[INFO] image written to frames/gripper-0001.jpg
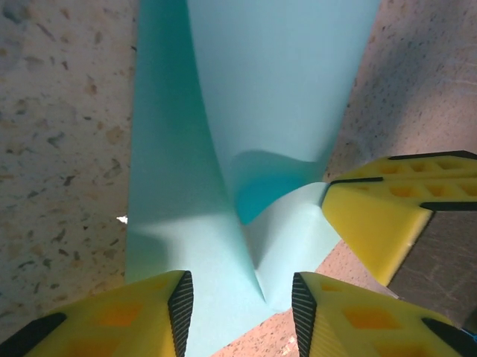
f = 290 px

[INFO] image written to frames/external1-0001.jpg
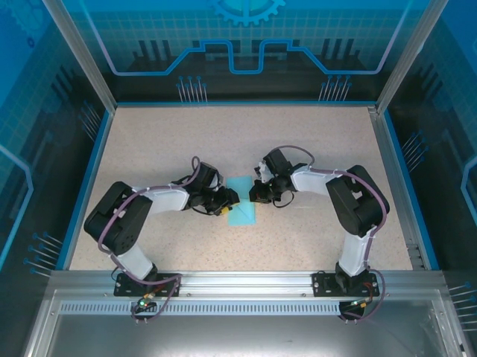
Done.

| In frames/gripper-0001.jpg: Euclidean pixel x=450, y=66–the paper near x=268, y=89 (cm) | 19 |
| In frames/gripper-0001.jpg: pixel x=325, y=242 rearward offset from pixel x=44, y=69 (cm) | 10 |
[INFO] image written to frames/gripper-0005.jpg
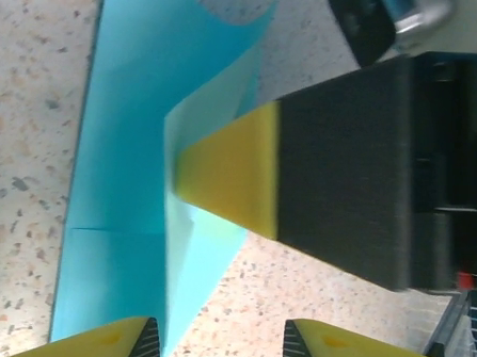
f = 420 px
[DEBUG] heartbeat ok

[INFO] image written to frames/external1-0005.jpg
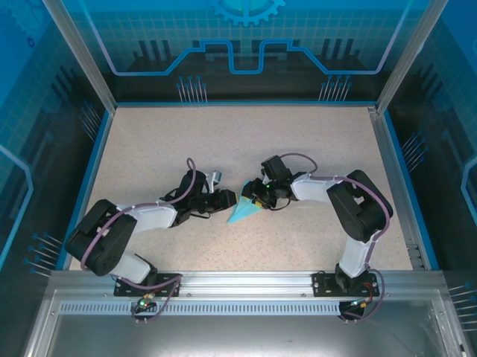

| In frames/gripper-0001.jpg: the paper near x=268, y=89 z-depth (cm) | 10 |
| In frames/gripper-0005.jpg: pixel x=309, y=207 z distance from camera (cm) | 10 |
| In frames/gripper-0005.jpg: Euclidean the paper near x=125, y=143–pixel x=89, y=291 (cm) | 5 |
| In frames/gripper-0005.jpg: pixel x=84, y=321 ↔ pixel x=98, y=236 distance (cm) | 3 |
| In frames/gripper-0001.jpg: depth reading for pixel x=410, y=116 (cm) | 20 |
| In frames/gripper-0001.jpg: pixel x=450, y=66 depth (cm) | 21 |
